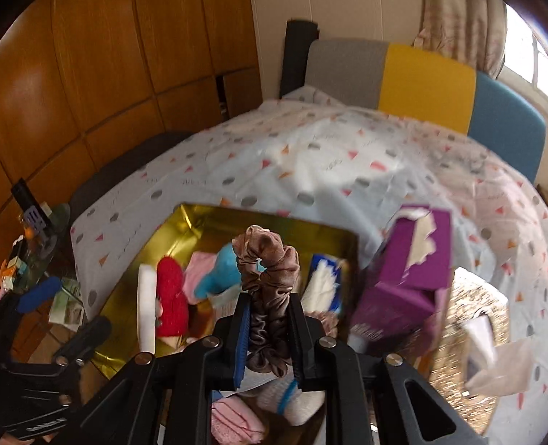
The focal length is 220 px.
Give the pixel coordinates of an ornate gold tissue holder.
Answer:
(468, 349)

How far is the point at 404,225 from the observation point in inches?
6.95

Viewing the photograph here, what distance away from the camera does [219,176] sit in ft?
1.564

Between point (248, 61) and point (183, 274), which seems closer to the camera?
point (183, 274)

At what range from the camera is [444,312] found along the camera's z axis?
0.140 m

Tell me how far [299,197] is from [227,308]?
0.243 meters

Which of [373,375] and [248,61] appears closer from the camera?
[373,375]

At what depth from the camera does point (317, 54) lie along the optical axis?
799 millimetres

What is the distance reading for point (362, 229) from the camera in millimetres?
332

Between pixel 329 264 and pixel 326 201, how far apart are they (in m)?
0.155

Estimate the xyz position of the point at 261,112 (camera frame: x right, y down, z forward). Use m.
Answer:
(-0.048, -0.463, 0.848)

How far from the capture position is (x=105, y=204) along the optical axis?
1.549 ft

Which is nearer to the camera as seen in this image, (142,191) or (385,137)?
(142,191)

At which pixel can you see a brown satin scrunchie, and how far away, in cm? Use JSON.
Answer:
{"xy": [268, 262], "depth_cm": 11.0}

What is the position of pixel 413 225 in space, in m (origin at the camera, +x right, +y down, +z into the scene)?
(0.124, 0.000, 0.169)

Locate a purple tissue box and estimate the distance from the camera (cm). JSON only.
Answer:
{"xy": [410, 273], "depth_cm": 13.6}

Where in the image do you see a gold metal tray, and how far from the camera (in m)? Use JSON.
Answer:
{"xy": [172, 237], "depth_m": 0.330}

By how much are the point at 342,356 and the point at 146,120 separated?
1.142m

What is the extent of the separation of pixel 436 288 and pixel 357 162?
390 millimetres

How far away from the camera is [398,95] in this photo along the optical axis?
66.2 centimetres

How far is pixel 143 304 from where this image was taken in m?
0.186
